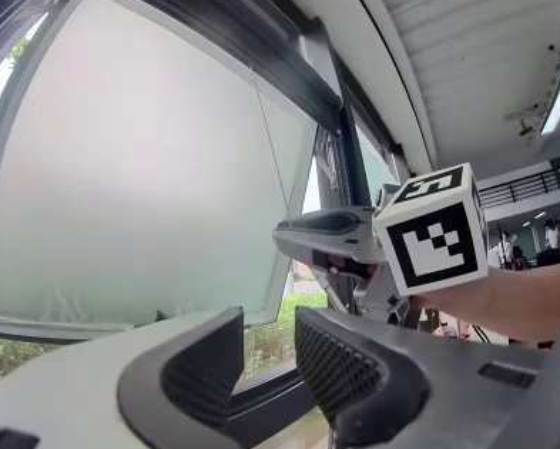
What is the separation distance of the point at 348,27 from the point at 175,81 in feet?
3.947

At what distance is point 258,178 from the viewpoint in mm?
643

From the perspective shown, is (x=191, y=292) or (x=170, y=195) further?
(x=191, y=292)

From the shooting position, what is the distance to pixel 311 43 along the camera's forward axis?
2.941ft

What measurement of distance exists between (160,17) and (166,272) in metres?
0.623

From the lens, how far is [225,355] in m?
0.097

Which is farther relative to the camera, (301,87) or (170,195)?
(301,87)

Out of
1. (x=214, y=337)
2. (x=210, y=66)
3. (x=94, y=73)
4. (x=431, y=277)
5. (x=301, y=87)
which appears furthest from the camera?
(x=301, y=87)

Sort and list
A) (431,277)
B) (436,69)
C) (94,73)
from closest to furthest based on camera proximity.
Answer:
(431,277)
(94,73)
(436,69)

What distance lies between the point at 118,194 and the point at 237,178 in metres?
0.308

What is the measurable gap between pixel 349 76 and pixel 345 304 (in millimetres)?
1516

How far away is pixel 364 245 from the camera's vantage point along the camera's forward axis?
171 mm

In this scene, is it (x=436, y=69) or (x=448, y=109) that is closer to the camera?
(x=436, y=69)

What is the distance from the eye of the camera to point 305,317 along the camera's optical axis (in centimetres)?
10.4

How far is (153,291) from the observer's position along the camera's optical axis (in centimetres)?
45.5

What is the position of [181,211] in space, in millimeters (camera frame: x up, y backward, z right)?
(29, -484, -235)

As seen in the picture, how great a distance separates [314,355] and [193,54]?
63.3 cm

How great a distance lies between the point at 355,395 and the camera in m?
0.068

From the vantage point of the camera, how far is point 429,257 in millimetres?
128

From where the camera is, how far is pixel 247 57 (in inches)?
19.38

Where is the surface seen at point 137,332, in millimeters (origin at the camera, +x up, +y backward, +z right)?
(-45, -72, -56)

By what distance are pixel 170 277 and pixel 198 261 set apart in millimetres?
83

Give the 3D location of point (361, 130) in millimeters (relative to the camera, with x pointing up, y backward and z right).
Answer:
(695, -1473, 615)
